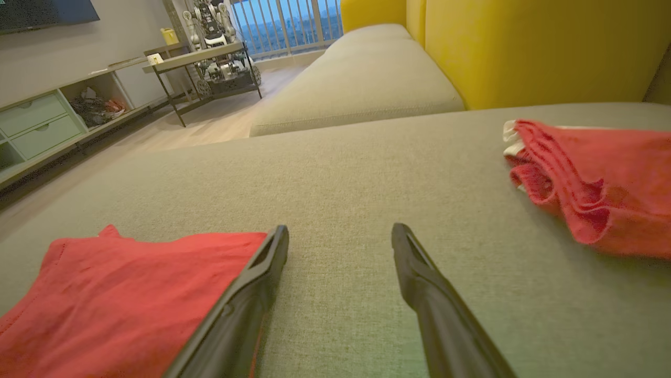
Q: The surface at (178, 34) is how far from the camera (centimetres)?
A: 290
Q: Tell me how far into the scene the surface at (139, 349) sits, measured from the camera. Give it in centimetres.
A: 14
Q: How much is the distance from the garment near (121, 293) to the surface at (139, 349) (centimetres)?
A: 5
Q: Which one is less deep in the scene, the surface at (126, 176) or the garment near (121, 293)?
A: garment near (121, 293)
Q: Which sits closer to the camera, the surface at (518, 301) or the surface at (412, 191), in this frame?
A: surface at (518, 301)
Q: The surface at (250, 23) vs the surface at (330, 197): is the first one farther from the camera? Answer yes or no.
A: yes
